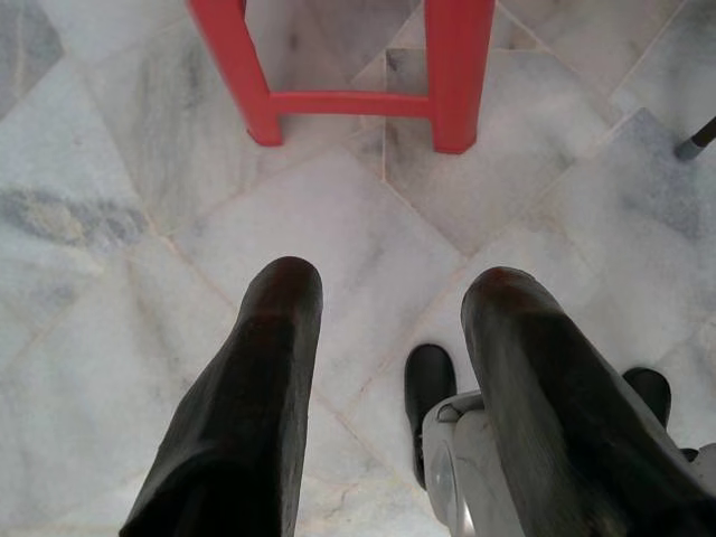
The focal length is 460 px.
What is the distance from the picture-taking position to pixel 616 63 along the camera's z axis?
0.664 meters

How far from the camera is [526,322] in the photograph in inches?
2.99

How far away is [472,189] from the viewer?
664 mm

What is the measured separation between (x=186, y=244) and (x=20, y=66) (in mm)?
444

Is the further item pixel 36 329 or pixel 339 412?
pixel 36 329

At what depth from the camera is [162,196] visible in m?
0.715

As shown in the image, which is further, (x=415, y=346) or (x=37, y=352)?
(x=37, y=352)

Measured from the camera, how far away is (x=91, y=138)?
741 mm

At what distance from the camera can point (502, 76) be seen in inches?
26.72

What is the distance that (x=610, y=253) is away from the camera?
63.8 cm

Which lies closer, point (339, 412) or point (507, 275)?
point (507, 275)

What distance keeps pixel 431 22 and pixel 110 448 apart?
28.53 inches

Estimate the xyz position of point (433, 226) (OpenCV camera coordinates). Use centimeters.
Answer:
(10.8, -6.2, 66.4)

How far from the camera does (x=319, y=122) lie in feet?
2.290

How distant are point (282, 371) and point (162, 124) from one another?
2.530ft

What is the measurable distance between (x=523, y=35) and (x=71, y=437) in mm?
931

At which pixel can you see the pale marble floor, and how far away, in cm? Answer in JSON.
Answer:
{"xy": [102, 212], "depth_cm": 72.5}

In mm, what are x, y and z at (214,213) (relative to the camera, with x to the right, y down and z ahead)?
(-226, -87, 703)
